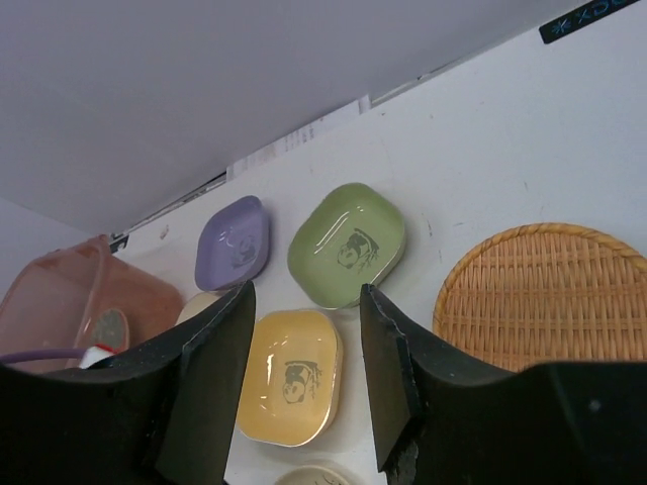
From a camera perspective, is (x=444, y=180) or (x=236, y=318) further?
(x=444, y=180)

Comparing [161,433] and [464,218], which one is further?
[464,218]

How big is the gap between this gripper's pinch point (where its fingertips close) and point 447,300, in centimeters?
26.0

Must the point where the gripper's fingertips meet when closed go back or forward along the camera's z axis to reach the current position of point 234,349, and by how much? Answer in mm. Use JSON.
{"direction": "back", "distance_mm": 35}

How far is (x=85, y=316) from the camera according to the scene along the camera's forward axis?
20.08 inches

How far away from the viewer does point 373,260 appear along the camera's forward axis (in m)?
0.47

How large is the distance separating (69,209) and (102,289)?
1.633 feet

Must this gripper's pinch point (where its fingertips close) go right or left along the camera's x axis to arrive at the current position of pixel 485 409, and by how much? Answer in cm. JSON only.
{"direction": "right", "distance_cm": 2.4}

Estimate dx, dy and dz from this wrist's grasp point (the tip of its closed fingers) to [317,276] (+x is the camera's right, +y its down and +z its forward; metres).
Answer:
(-0.001, 0.019, 0.353)

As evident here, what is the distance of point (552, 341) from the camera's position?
317 millimetres

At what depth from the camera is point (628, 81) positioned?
376 mm

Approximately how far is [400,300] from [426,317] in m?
0.04

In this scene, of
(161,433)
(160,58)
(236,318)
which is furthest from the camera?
(160,58)

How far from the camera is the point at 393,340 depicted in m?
0.09

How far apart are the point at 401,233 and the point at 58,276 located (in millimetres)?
711

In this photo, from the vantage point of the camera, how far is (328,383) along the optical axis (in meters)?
0.44

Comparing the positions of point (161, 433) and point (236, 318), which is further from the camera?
point (236, 318)

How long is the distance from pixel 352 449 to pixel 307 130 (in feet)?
1.61

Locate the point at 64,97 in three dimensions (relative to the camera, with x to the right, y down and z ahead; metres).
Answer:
(-0.422, -0.245, 0.636)

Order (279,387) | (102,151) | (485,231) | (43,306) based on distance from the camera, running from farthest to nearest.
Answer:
(43,306), (102,151), (279,387), (485,231)

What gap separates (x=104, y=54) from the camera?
567mm

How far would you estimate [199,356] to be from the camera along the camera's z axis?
8.4cm

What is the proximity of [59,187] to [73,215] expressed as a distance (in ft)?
0.35

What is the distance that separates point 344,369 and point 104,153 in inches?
24.67

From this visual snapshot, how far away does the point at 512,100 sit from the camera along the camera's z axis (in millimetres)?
445

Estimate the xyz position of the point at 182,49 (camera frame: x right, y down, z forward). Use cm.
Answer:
(-20.2, -28.5, 55.9)

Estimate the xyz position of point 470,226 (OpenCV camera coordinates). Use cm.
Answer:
(15.3, -2.3, 41.3)
